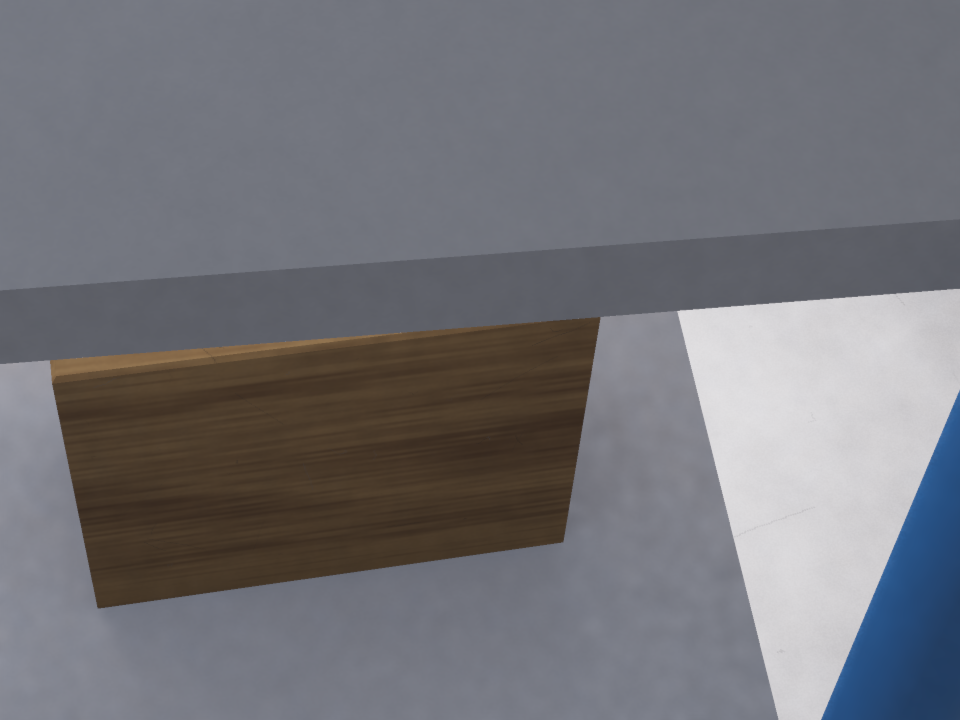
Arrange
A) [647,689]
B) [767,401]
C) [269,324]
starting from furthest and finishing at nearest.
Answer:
[767,401] → [647,689] → [269,324]

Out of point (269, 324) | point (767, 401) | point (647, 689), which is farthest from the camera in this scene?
point (767, 401)

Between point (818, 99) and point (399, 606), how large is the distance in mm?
188

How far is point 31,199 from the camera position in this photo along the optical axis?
0.666 ft

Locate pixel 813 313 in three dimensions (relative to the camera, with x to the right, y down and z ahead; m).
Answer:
(0.150, -0.021, 0.906)

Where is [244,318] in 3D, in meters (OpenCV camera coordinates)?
(-0.024, -0.004, 0.205)

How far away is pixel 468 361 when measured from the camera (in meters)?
0.34

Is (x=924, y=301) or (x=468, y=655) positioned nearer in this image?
(x=468, y=655)

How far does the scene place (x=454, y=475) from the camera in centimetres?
36.4

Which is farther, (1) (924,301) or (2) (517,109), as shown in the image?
(1) (924,301)

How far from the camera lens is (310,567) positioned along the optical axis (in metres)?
0.38

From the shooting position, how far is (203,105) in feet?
0.69

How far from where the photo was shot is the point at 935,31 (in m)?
0.22

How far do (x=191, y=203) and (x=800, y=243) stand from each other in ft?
0.21

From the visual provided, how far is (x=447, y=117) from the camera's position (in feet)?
0.70

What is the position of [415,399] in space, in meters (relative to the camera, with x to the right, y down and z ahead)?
(-0.011, 0.007, 0.342)

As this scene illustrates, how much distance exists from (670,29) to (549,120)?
0.02 metres

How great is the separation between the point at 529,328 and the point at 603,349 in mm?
91

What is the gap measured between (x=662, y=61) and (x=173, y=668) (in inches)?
7.59

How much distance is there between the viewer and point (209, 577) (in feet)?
1.23

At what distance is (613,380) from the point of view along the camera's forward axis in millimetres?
416

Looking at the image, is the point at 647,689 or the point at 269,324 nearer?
the point at 269,324

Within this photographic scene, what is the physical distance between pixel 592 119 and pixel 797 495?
0.65m
